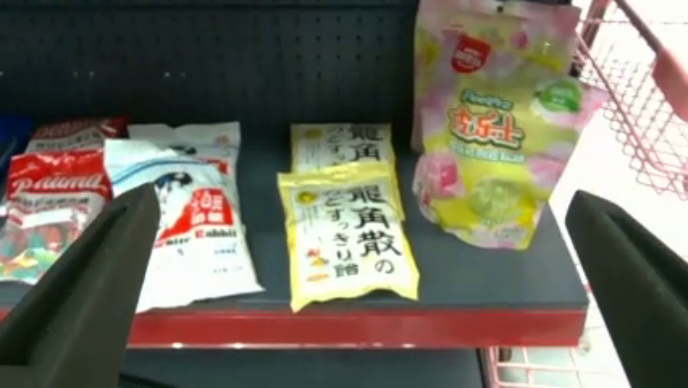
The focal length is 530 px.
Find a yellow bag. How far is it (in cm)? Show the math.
Pixel: (351, 257)
Endpoints: (287, 241), (401, 229)
Size in the image = √((401 − 287)² + (241 − 229)²) = 115 px
Actual size ≈ 11.9 cm
Distance = focal length × actual size / size in the image = 530 × 11.9 / 115 = 54.8 cm
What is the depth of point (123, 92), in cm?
67.9
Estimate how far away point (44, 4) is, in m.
0.602
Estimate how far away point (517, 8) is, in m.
0.551
